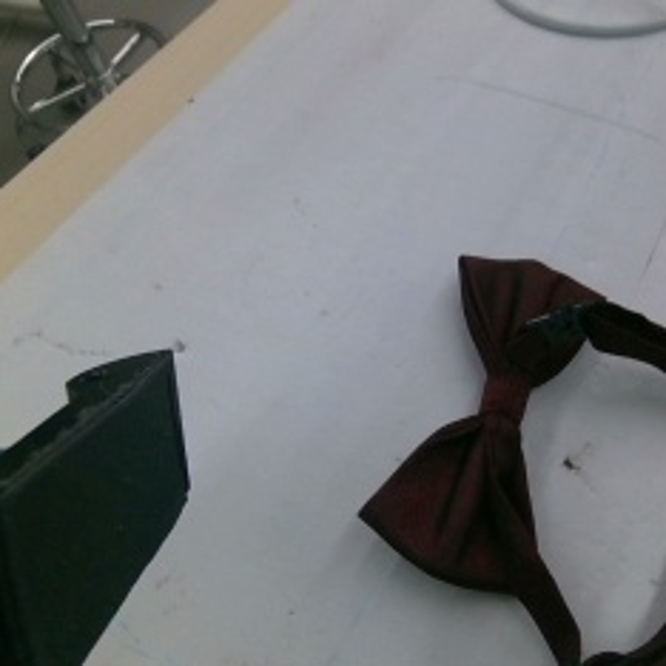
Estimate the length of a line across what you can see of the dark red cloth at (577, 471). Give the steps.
Physical size ~ 9.8 cm
Edge pixels: (514, 592), (654, 325)
Size in pixels = sqrt((654 - 514)**2 + (592 - 325)**2) = 301 px
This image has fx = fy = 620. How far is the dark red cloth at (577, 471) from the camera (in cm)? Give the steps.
Depth = focal length * physical size / size in pixels = 620 * 9.8 / 301 = 20.2 cm
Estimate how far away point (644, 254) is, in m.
0.255
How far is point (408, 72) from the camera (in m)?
0.322
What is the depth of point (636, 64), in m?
0.315
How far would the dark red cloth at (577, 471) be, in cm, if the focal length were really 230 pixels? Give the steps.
Depth = focal length * physical size / size in pixels = 230 * 9.8 / 301 = 7.5 cm
